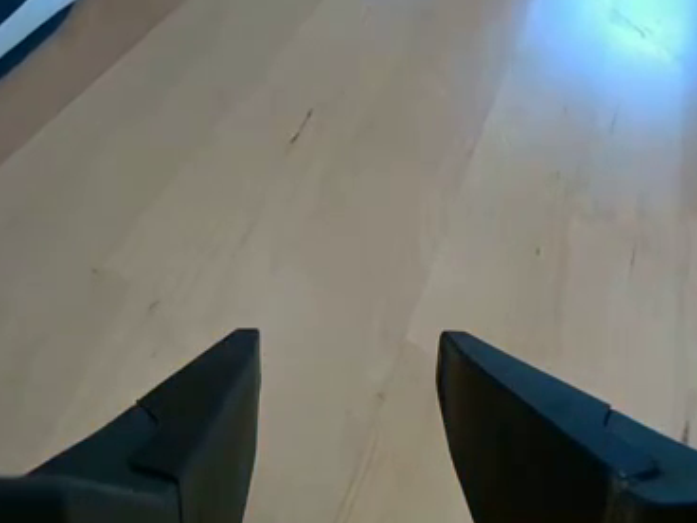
[request] Give me the depth of point [428, 287]. [millimetres] Number only.
[reply] 213
[request] Please verify whether the lens is less than 300 mm from point [307, 514].
[reply] yep
[request] Camera-to-point [57, 122] range? [millimetres] Number only.
[reply] 197
[request] does point [355, 508] sit closer to the lens than point [188, 29] does
[reply] yep
